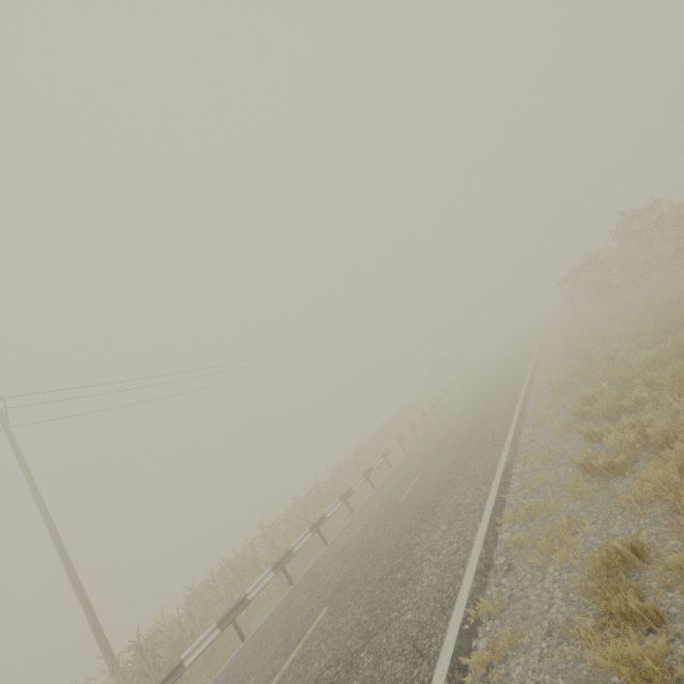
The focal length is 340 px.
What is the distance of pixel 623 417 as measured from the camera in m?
6.06

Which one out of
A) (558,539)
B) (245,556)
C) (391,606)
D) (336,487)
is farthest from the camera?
(336,487)

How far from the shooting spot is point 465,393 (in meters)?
23.9

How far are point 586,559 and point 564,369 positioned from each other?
10082mm

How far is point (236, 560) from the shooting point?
12.7 meters

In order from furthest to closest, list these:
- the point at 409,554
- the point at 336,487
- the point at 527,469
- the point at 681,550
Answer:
1. the point at 336,487
2. the point at 527,469
3. the point at 409,554
4. the point at 681,550

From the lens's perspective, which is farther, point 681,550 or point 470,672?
point 470,672

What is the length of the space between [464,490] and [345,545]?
4387mm

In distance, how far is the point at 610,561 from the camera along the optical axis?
12.6 feet

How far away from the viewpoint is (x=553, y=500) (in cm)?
564

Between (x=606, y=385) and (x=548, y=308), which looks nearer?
(x=606, y=385)

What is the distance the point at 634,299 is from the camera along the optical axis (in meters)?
15.0

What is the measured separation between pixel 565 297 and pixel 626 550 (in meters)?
24.0

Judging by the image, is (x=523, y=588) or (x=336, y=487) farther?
(x=336, y=487)

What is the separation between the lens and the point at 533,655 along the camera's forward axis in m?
3.59

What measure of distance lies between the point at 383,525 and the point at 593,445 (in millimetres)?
5749

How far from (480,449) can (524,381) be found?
6.59m

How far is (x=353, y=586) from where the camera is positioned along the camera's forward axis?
24.0 feet

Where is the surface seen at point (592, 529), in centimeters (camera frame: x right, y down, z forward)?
(342, 256, 466)

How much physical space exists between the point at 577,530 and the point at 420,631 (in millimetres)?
2620
